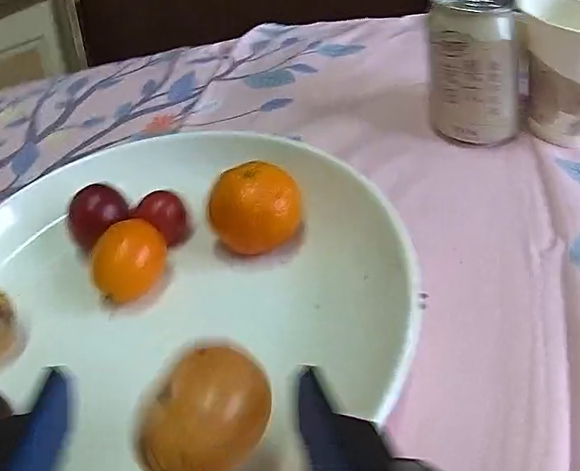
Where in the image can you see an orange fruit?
(206, 416)

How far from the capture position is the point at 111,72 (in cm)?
49.6

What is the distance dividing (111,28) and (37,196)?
91.1 centimetres

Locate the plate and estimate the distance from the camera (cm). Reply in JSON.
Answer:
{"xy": [342, 283], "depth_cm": 22.1}

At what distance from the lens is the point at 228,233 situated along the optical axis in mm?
234

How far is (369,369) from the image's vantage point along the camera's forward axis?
169 millimetres

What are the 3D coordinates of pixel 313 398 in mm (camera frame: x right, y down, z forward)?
(6, 37, 108)

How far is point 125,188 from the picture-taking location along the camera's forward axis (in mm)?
290

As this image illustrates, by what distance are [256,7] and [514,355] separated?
97.4 cm

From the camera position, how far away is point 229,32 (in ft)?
3.353

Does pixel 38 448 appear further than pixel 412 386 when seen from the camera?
No

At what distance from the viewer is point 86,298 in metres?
0.240

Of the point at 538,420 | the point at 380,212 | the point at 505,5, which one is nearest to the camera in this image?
the point at 538,420

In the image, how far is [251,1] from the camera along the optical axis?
98.1cm

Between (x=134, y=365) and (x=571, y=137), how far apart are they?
29.2cm

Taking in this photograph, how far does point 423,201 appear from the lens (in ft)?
0.886

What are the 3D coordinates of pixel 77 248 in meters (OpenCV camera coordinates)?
(-0.124, 0.007, 0.270)

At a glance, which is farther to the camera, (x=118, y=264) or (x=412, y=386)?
(x=118, y=264)
